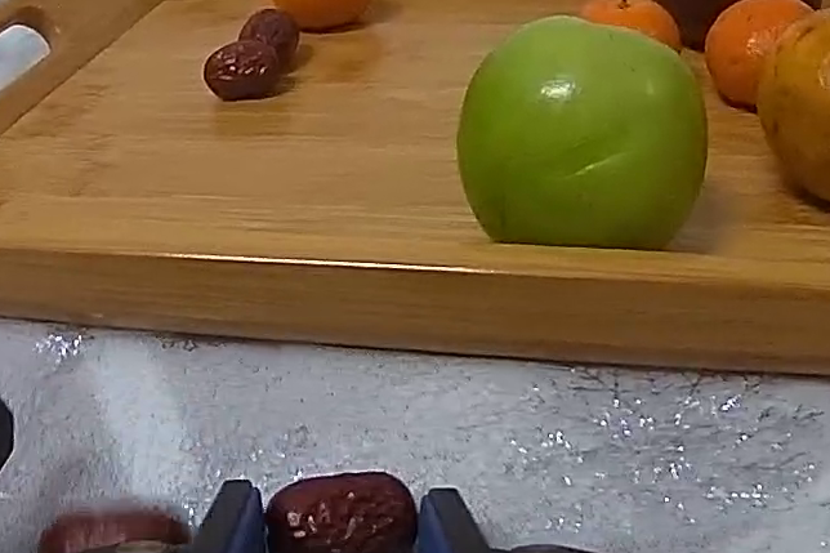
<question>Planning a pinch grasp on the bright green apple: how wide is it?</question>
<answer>5.5 cm</answer>
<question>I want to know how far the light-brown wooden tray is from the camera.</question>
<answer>28.6 cm</answer>
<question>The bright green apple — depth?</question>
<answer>19.4 cm</answer>
